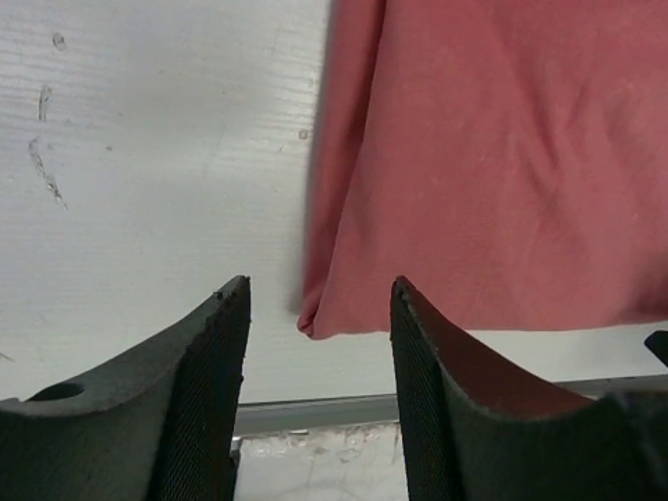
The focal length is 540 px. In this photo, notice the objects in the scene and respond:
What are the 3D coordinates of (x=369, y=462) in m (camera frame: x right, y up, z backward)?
(0.021, -0.124, -0.322)

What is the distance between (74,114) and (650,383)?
39.6 cm

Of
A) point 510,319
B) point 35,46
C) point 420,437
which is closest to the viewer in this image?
point 420,437

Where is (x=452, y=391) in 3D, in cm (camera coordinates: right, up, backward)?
(1.7, -2.0, -7.7)

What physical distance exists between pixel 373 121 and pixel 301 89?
0.031m

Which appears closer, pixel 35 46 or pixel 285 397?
pixel 35 46

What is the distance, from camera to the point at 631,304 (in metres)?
0.312

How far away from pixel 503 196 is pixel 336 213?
0.076 m

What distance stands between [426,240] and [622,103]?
10.6 centimetres

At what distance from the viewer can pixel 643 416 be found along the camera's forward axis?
0.034 metres

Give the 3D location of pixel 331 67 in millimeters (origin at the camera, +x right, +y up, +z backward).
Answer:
(-1, 69, -202)

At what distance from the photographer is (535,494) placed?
1.99 inches

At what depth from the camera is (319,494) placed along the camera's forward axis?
0.325 m

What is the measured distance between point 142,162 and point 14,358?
0.105 meters

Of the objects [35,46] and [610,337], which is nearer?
[35,46]

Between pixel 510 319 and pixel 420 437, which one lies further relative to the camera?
pixel 510 319

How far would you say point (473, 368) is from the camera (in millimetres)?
86

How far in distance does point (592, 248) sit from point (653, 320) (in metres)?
0.087

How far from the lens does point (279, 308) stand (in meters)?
0.259

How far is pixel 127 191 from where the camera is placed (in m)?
0.210

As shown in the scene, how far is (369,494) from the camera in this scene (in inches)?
13.40

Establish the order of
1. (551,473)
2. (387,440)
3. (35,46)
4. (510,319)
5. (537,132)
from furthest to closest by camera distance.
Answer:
1. (387,440)
2. (510,319)
3. (537,132)
4. (35,46)
5. (551,473)

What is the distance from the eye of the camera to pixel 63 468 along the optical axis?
0.053 meters
